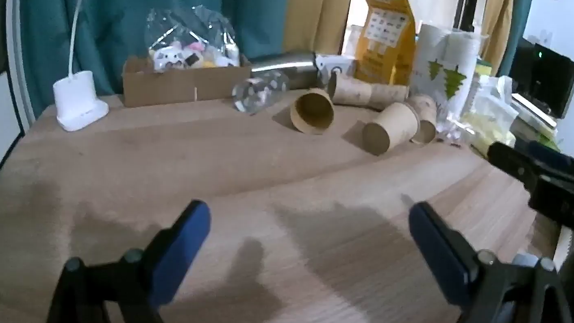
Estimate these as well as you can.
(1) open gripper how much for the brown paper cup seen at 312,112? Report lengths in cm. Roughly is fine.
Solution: 7
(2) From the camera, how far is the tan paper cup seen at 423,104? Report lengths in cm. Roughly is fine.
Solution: 43
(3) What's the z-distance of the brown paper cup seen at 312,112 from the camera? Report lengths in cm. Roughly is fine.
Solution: 43
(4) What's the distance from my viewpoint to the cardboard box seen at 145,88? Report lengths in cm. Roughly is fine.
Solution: 38
